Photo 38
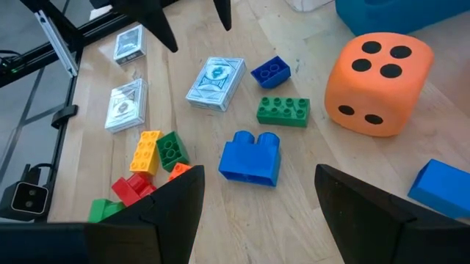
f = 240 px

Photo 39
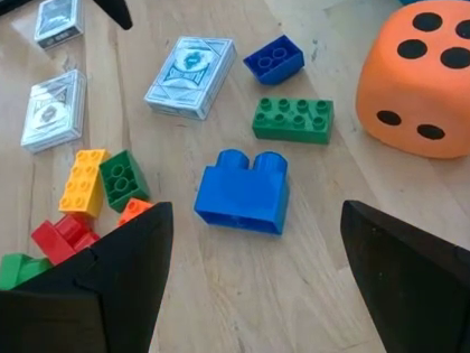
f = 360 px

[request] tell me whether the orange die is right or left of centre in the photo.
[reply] right
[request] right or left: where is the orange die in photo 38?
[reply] right
